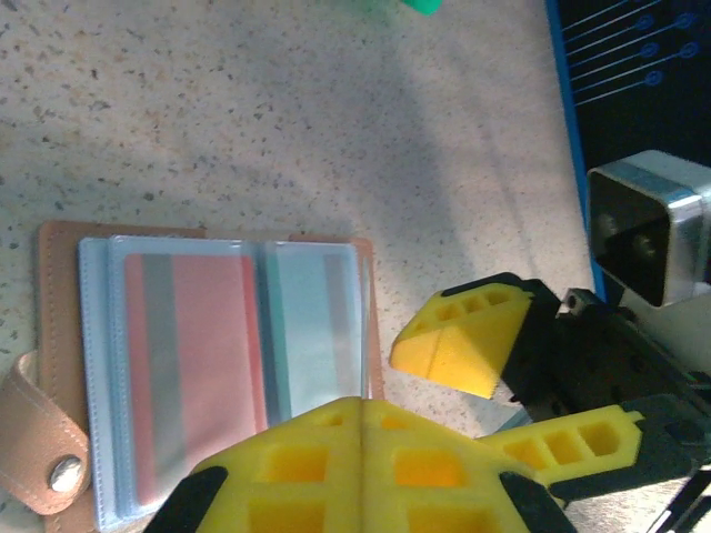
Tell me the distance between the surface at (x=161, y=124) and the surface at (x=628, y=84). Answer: 62.4 cm.
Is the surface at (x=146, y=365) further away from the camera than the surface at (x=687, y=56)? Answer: No.
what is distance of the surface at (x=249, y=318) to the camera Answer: 18.3 cm.
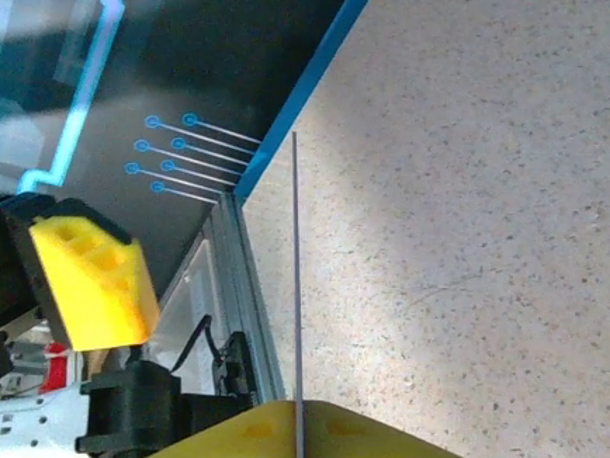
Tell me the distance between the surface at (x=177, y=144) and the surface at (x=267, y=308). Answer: 24.3 cm.
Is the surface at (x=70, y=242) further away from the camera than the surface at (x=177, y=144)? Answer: No.
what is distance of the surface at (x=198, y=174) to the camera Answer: 70.9 cm.
